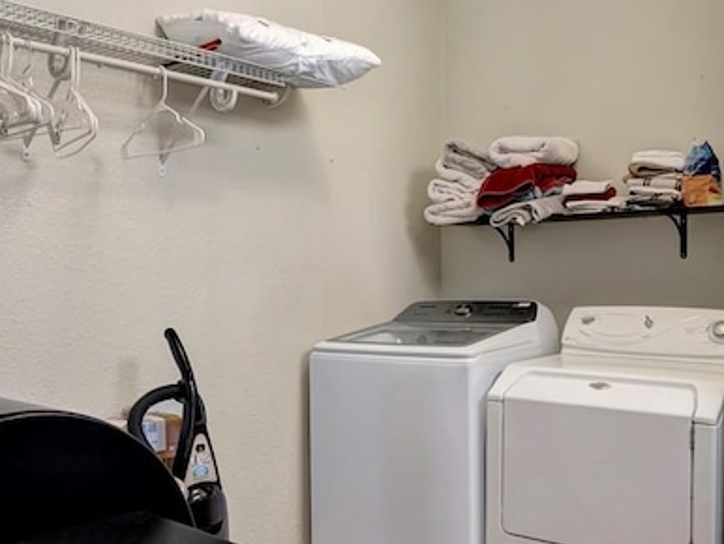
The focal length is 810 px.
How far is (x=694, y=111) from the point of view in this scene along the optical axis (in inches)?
114

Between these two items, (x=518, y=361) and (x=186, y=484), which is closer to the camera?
(x=186, y=484)

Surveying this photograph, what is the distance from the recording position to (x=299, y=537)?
2.92 m

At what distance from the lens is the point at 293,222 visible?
9.47 ft

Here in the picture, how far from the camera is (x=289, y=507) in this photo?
2.88 metres

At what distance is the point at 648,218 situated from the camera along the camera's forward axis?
300 cm

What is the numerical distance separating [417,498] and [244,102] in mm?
1420

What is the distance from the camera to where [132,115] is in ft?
7.91

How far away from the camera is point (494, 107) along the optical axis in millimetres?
3432

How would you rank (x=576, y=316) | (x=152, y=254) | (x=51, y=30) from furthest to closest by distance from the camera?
(x=576, y=316)
(x=152, y=254)
(x=51, y=30)

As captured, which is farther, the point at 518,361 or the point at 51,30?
the point at 518,361

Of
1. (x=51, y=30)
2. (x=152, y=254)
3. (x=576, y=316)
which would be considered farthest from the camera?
(x=576, y=316)

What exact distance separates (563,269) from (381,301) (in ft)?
2.39

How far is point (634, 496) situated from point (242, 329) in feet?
4.32

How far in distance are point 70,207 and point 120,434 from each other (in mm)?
1131

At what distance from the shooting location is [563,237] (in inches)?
126

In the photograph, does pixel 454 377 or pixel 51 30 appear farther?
pixel 454 377

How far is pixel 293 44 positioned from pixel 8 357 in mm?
1184

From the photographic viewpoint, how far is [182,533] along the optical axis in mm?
1166

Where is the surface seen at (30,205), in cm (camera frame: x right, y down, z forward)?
(-87, -18, 216)

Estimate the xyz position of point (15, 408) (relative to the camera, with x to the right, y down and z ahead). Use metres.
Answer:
(-0.53, 0.21, 1.25)

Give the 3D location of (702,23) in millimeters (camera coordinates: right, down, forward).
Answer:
(1212, -884, 2888)

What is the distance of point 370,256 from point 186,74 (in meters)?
1.07
